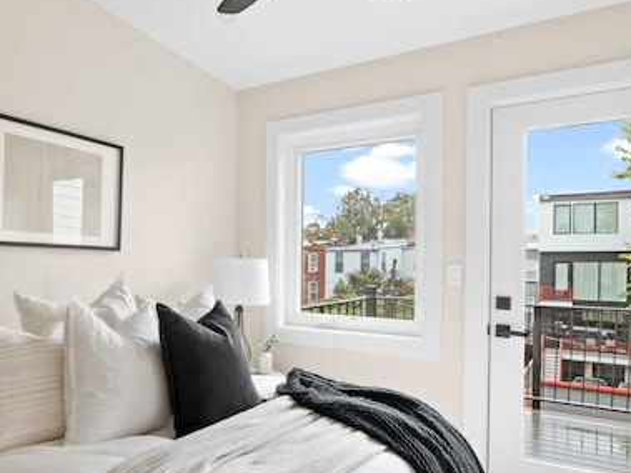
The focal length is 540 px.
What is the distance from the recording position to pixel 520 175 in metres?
2.85

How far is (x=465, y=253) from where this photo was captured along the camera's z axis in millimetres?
2914

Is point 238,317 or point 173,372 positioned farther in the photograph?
point 238,317

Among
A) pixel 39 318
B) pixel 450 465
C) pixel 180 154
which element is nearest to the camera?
pixel 450 465

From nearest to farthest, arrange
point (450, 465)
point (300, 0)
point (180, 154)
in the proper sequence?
point (450, 465)
point (300, 0)
point (180, 154)

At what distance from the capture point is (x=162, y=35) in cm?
294

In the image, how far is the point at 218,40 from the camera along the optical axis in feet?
9.90

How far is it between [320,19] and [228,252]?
154 centimetres

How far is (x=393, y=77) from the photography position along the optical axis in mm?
3166

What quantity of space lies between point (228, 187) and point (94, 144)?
3.75 feet

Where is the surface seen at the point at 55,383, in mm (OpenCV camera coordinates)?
(-848, 482, 1637)

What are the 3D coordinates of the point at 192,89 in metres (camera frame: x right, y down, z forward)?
(-0.76, -0.90, 3.26)

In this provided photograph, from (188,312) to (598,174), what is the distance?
6.52 ft

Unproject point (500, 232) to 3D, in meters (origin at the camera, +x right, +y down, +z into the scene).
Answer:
(0.91, -0.01, 2.86)

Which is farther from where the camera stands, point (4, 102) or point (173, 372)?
point (4, 102)

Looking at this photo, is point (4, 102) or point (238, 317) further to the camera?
point (238, 317)

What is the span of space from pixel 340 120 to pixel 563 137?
1.16 metres

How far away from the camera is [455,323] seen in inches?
115

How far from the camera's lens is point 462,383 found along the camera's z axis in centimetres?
289

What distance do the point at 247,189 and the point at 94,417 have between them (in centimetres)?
221

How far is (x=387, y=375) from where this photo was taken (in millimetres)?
3086

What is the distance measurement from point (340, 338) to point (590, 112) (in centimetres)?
170

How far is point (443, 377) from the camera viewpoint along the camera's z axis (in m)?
2.94
